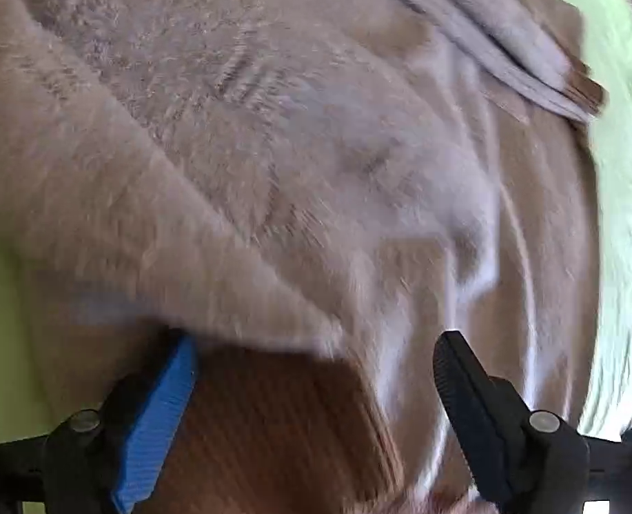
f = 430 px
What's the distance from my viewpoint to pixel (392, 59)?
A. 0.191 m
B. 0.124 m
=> A.
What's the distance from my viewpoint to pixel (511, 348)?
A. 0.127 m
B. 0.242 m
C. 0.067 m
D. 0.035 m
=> B.
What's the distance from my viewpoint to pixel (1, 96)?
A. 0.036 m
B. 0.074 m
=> B.
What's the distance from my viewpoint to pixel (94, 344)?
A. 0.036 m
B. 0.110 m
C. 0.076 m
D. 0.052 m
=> B.
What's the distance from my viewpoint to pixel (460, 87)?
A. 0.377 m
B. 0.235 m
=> B.
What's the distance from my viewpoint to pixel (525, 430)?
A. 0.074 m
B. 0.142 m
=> A.
